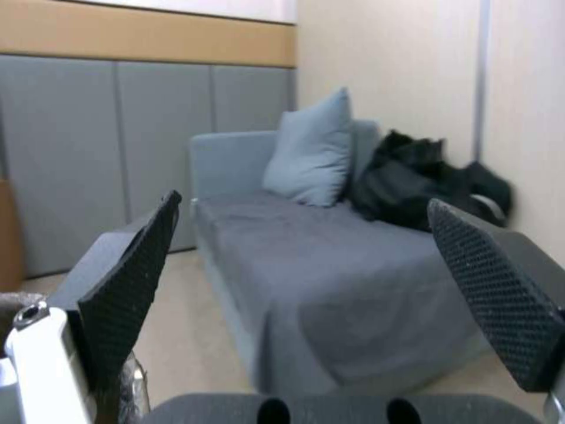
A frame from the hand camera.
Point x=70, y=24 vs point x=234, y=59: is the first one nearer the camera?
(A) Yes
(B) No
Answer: (A) Yes
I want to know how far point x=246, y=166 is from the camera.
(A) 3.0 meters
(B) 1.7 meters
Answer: (B) 1.7 meters
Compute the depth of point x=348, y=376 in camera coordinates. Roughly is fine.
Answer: 0.5 meters
